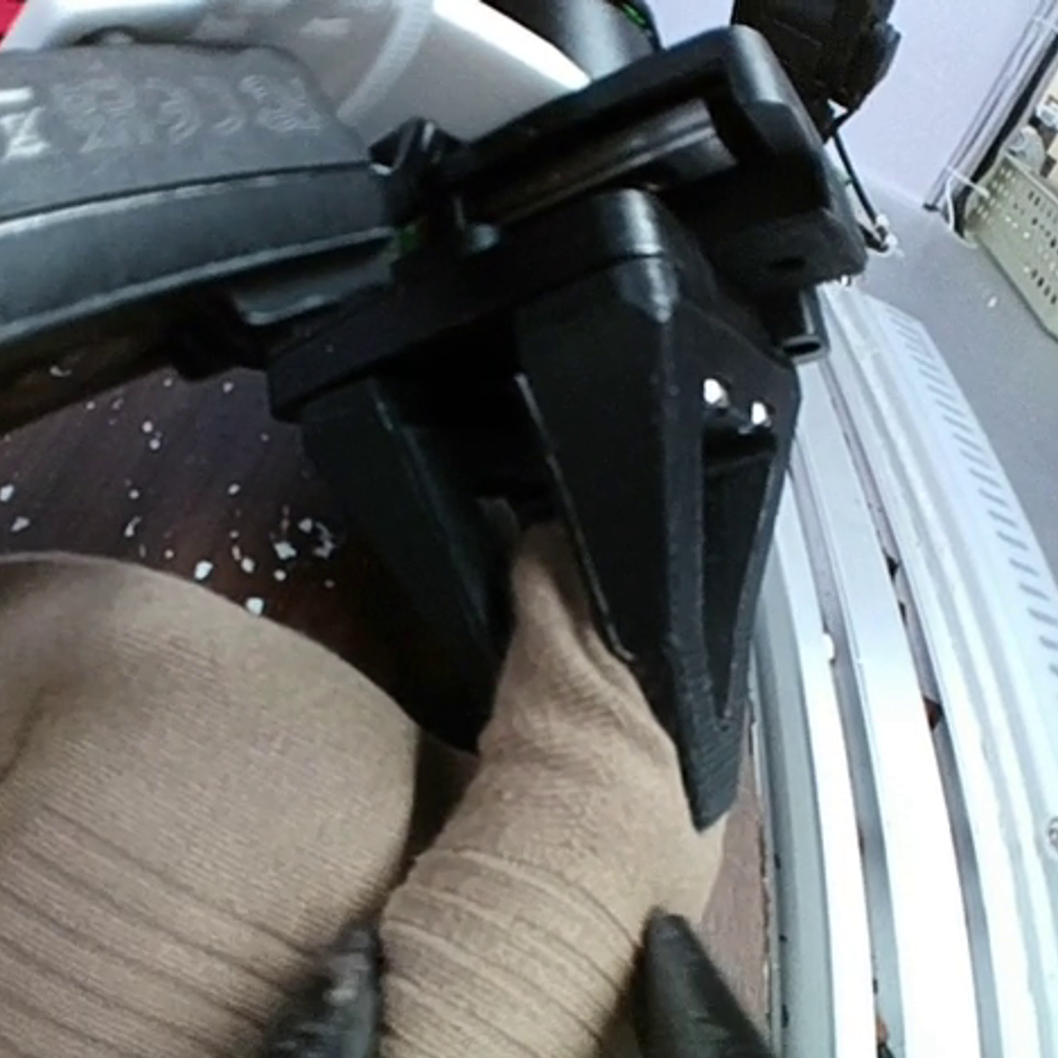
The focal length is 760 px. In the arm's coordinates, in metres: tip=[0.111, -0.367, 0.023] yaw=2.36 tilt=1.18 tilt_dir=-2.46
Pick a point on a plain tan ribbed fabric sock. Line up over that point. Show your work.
Plain tan ribbed fabric sock: pixel (513, 930)
Where the gripper would land: (512, 951)
Offset right in the image ≈ -0.004 m
Offset up in the image ≈ -0.001 m
Image right, in the arm's axes = (cos(yaw), sin(yaw)) = (cos(2.36), sin(2.36)) = (-0.710, 0.704)
Image up, in the arm's axes = (-sin(yaw), cos(yaw)) = (-0.704, -0.710)
Move = offset right × image right + offset up × image up = -0.004 × (-0.710, 0.704) + (-0.001) × (-0.704, -0.710) = (0.004, -0.002) m
Target = tip + move = (0.111, -0.367) + (0.004, -0.002) = (0.115, -0.369) m
Distance to move = √(0.004² + (-0.002)²) = 0.004 m
Lined up before the move (within 0.02 m)? 0.004 < 0.02, so yes
